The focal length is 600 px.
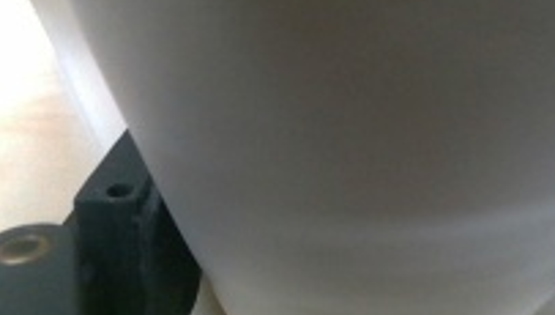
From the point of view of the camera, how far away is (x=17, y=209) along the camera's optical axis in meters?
0.134

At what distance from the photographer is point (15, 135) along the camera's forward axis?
0.479 feet

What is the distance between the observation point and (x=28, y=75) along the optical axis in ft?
0.515

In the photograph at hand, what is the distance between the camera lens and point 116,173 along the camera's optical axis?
7.9 cm

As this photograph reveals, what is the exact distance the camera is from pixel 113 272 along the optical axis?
0.076 m

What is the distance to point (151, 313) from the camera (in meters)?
0.078

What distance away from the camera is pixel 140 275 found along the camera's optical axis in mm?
76

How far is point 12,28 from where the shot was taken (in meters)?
0.167

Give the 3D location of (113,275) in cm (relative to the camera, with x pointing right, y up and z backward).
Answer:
(-2.0, -1.4, -7.6)

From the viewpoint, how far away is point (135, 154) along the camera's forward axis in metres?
0.084
